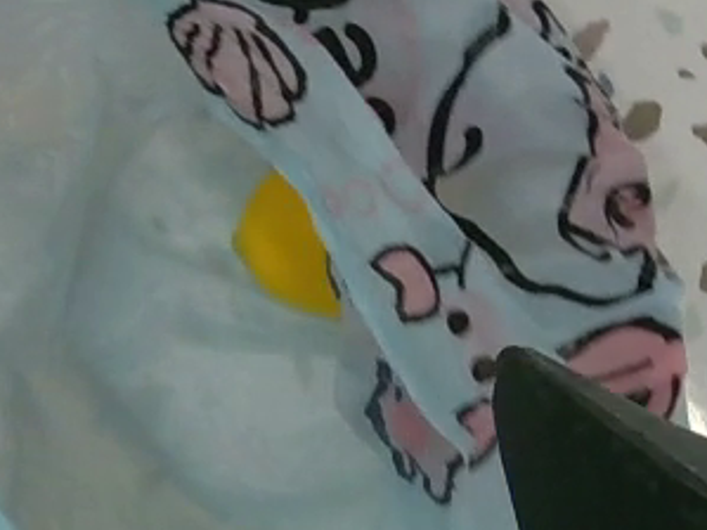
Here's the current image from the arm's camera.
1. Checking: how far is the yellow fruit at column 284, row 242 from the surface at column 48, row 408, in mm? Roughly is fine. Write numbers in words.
One hundred forty-four millimetres
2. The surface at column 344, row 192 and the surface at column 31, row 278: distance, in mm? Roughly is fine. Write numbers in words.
Two hundred thirty-two millimetres
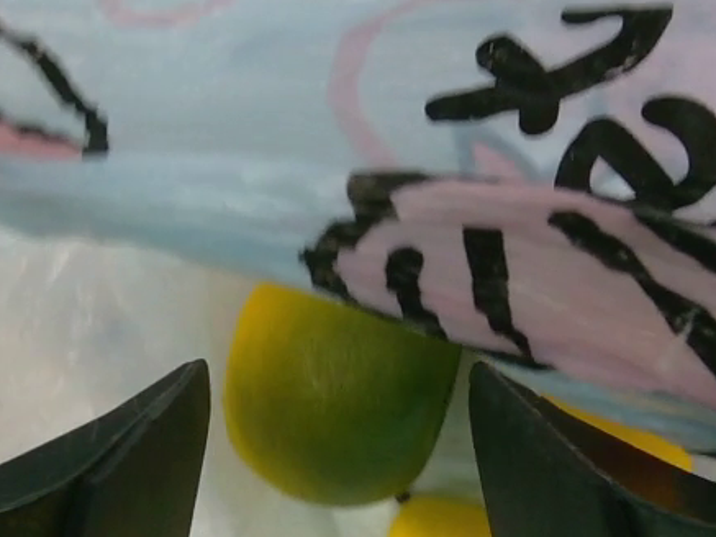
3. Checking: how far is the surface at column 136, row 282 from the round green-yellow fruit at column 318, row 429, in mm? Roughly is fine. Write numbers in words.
One hundred six millimetres
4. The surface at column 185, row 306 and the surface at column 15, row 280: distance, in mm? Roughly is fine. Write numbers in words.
Sixty-six millimetres
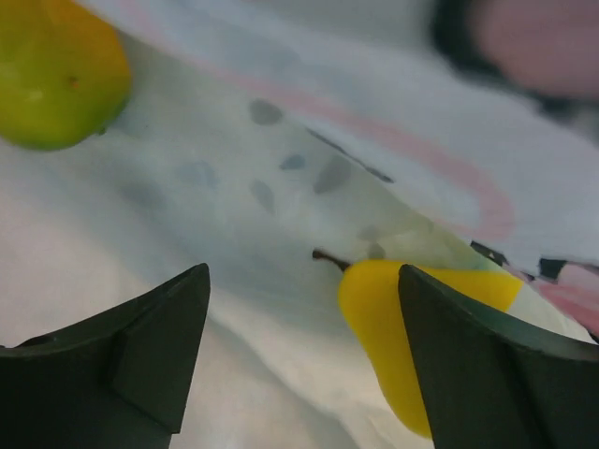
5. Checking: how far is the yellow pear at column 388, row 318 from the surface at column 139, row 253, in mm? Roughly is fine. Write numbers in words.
One hundred nineteen millimetres
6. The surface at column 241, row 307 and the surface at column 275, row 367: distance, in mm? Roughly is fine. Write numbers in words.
Forty-six millimetres
